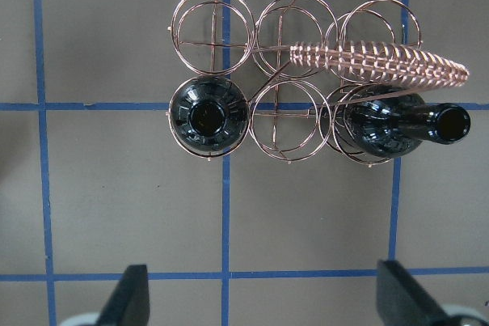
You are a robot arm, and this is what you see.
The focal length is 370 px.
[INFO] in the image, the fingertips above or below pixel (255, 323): Above.
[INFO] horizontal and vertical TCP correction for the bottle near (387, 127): Right by 12.5 centimeters / up by 4.6 centimeters.
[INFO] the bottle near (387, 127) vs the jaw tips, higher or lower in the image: Higher.
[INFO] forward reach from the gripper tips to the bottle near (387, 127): 17.6 centimeters.
